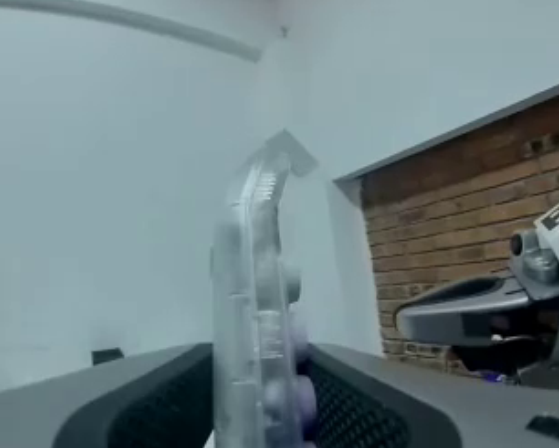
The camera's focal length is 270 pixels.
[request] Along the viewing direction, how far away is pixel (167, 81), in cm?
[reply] Approximately 103.3 centimeters
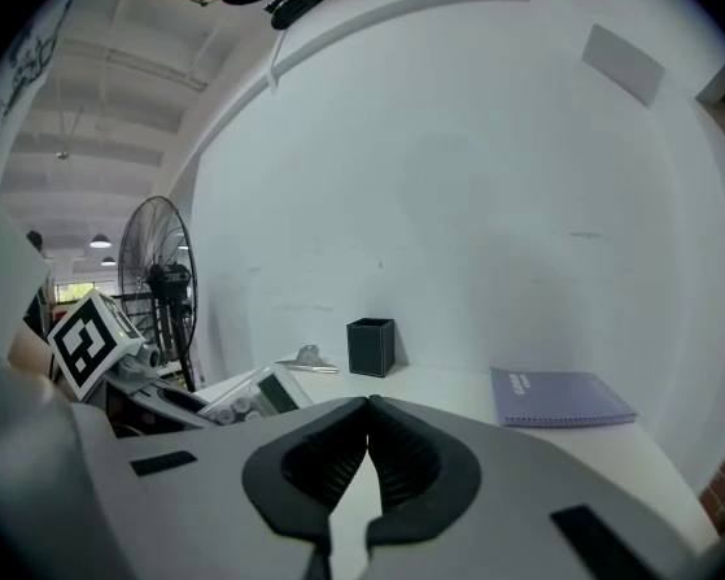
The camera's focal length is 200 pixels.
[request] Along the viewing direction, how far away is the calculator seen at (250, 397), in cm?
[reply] Approximately 16.7 centimeters
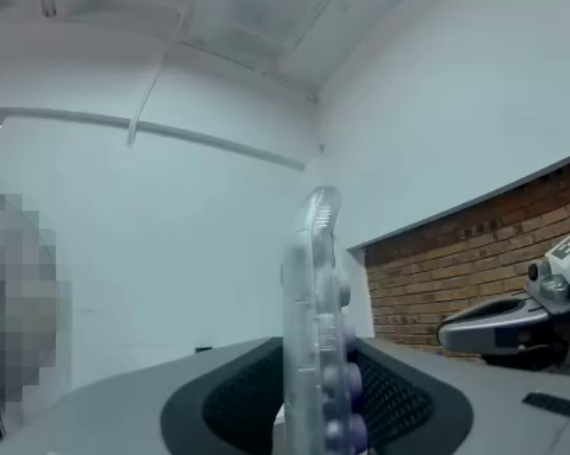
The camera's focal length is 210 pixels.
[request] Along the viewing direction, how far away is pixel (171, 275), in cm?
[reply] Approximately 107.0 centimeters
